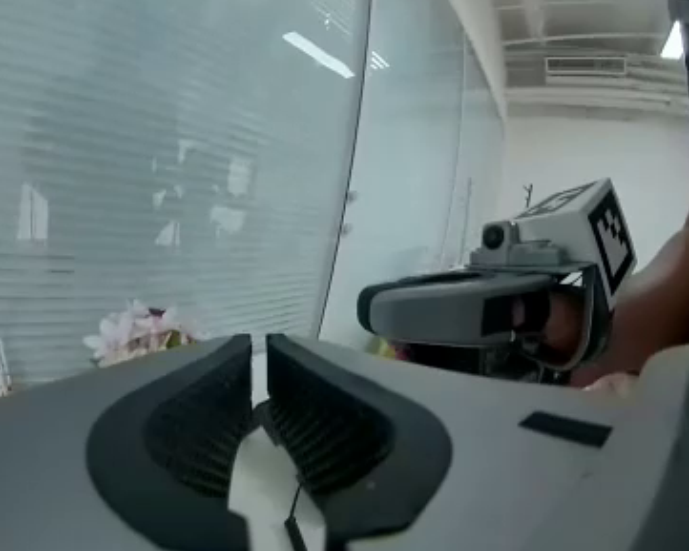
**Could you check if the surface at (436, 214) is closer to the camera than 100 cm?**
no

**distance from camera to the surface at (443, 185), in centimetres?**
146.8 cm

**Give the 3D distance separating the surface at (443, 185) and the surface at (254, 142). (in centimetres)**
120.3 cm

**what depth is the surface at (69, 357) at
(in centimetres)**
34.9 cm

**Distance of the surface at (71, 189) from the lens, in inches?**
10.6 in

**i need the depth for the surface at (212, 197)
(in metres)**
0.469 m

